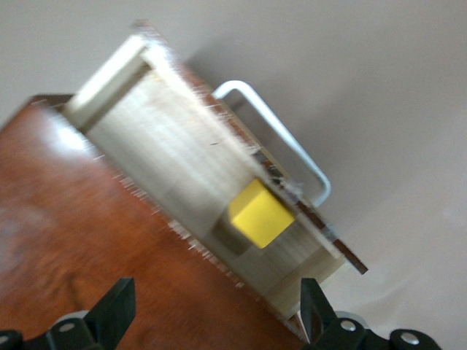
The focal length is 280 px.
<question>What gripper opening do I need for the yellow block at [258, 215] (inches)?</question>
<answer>About 2.3 inches, judging by the image.</answer>
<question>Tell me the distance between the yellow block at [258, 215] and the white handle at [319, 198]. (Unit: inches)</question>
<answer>Around 9.6 inches.</answer>
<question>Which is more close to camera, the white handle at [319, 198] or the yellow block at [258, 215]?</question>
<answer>Should be the yellow block.</answer>
